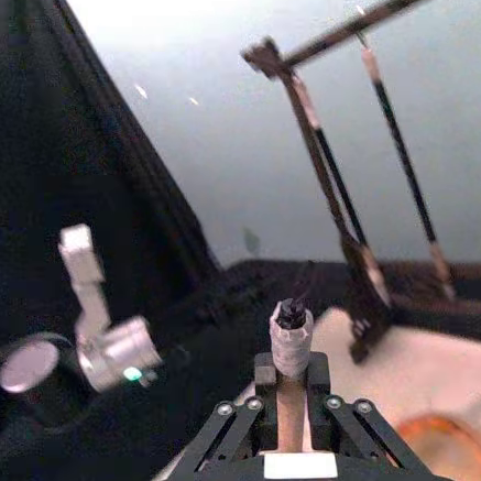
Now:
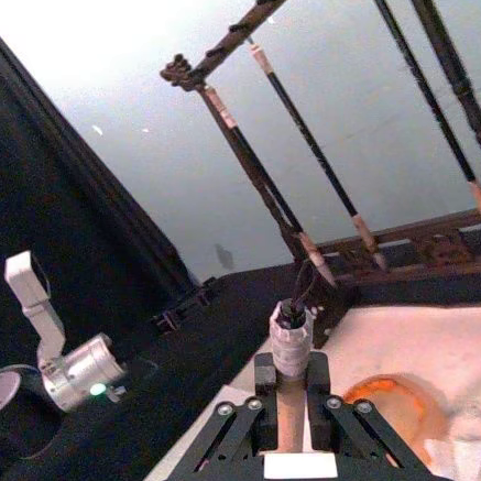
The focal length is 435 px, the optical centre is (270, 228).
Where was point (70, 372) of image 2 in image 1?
[108, 353]
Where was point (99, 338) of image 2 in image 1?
[140, 323]
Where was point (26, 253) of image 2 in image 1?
[84, 230]
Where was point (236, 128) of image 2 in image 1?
[320, 131]
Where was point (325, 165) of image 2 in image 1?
[414, 187]
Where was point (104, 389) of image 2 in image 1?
[138, 374]
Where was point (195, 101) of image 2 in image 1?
[257, 84]
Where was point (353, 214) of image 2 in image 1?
[432, 240]
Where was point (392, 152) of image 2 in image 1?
[465, 174]
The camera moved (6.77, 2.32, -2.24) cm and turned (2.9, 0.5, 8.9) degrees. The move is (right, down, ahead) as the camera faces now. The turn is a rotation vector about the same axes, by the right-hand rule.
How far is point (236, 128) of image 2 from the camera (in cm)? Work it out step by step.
Same point in image 1: (320, 131)
Lens distortion: small
Without the rotation = (320, 131) rotated by (-2.9, -0.5, -8.9) degrees = (302, 148)
Shift in x = 302 - 236 = 66 px
Pixels from centre = 302 - 270 = 32 px
Depth = (focal length * move right - pixels from centre * move ahead) / shift = (435 * 6.77 - 32 * (-2.24)) / 66 = (2944.95 - (-71.68)) / 66 = 3016.63 / 66 = 45.7 cm
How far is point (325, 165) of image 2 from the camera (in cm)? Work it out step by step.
Same point in image 1: (414, 187)
Lens distortion: small
Without the rotation = (414, 187) rotated by (-2.9, -0.5, -8.9) degrees = (403, 188)
Shift in x = 403 - 325 = 78 px
Pixels from centre = 403 - 270 = 133 px
Depth = (focal length * move right - pixels from centre * move ahead) / shift = (435 * 6.77 - 133 * (-2.24)) / 78 = (2944.95 - (-297.92)) / 78 = 3242.87 / 78 = 41.6 cm
